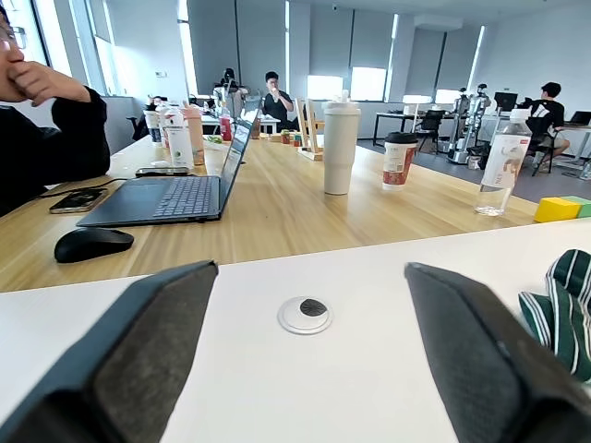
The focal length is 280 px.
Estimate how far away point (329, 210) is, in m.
0.547
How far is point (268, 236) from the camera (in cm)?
44.3
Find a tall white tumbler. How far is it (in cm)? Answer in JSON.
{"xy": [341, 148], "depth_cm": 60.5}
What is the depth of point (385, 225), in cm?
49.1
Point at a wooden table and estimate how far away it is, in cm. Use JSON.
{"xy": [276, 221], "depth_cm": 49.4}
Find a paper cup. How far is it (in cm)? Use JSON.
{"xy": [399, 161], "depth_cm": 64.7}
